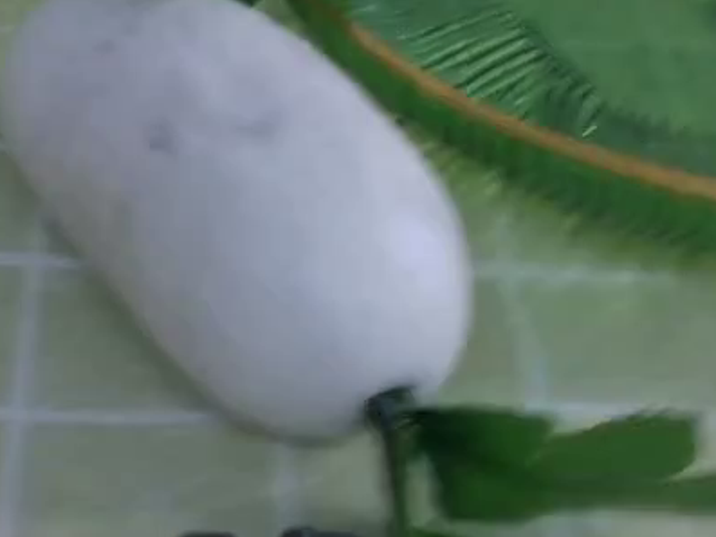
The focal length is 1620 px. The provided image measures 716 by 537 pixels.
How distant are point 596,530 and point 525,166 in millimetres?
73

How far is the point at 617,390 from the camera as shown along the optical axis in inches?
12.37

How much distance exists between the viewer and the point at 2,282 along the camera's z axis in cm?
31.3

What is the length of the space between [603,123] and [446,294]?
0.341ft

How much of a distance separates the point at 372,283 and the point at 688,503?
0.233ft

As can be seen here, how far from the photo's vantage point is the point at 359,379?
275 mm

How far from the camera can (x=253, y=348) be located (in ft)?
0.902

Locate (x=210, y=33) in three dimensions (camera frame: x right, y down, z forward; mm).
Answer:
(-27, -43, 298)

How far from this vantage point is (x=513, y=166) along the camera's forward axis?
0.324 meters

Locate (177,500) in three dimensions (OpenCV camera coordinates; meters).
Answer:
(-0.031, 0.040, 0.281)

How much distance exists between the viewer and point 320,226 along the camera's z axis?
0.272 m

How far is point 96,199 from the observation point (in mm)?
293

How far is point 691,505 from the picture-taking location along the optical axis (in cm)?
29.3

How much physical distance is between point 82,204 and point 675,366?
119 millimetres

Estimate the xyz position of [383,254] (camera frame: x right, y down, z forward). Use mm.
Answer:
(4, -2, 273)

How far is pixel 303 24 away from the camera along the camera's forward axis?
0.334 m

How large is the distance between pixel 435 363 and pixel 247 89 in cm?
5.9
